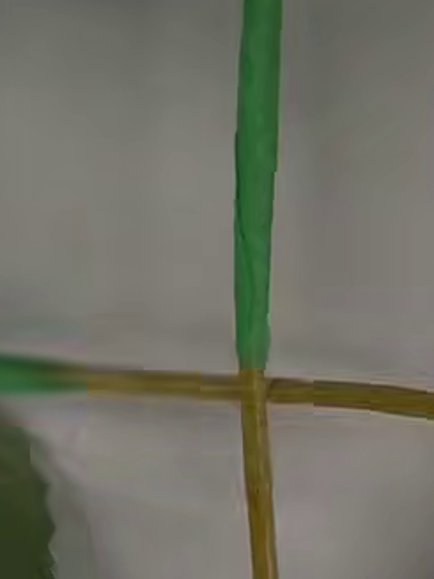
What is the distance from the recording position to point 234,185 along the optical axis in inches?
4.09

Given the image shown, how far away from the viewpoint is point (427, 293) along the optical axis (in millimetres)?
105

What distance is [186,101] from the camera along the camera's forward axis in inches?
3.97

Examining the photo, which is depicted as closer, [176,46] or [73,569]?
[176,46]

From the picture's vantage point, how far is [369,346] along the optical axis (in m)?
0.109

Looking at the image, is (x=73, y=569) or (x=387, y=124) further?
(x=73, y=569)

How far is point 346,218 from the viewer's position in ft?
0.339

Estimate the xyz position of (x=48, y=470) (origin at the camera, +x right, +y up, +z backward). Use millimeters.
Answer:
(-29, -32, -123)

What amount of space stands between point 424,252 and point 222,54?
4.1cm

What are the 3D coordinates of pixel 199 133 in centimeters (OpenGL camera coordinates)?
(-0.2, 2.2, -10.2)

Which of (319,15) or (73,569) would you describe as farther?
(73,569)

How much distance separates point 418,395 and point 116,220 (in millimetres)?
56

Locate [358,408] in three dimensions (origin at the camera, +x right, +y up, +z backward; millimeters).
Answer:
(23, -20, -113)

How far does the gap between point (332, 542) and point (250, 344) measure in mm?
41

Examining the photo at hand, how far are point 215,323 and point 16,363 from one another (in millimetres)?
34

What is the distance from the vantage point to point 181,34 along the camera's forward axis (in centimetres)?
9.8

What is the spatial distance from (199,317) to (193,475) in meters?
0.029

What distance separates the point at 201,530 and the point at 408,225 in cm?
6.5

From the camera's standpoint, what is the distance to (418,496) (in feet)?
0.383

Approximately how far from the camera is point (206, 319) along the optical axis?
111 mm

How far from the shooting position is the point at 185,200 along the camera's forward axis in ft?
0.346
